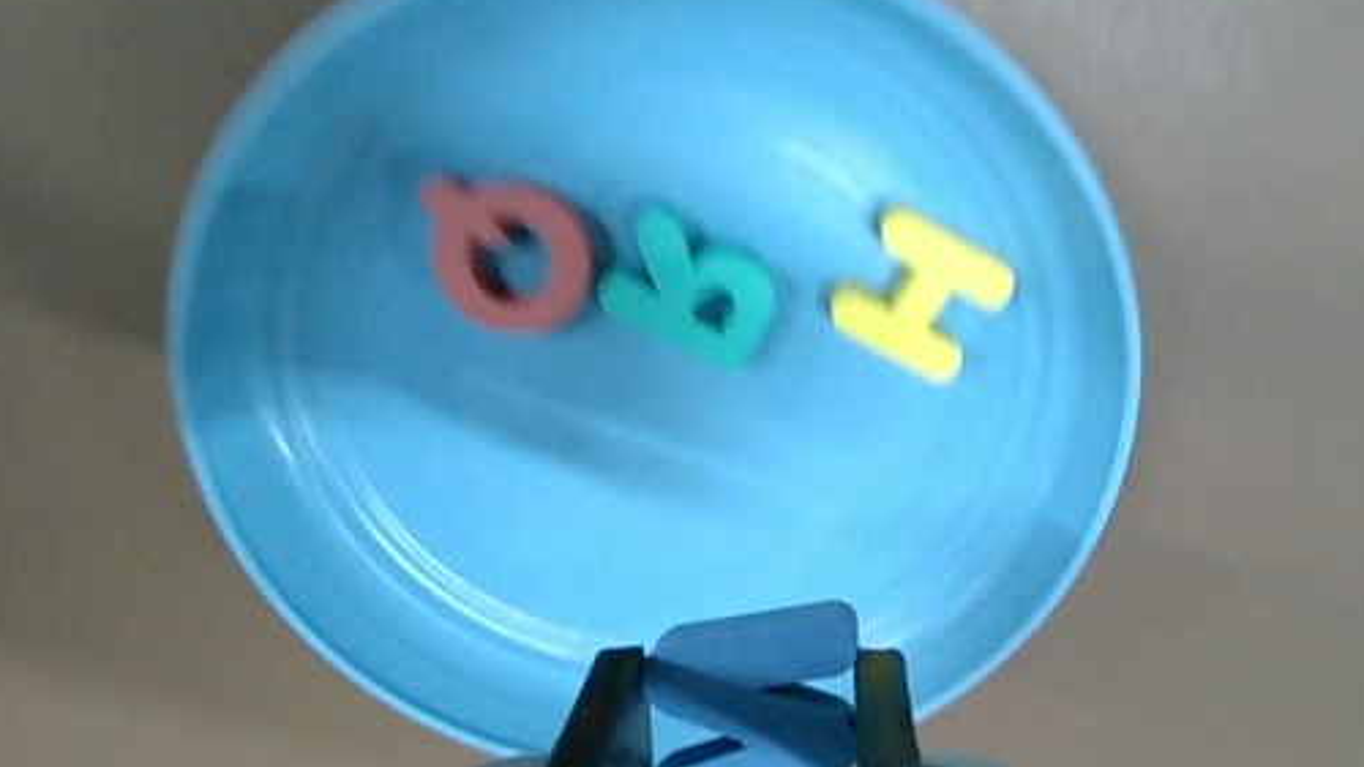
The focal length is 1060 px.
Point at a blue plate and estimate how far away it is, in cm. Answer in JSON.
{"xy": [470, 500], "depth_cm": 24.4}
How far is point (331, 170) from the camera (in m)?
0.208
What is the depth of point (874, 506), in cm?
25.0
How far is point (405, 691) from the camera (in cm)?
24.3
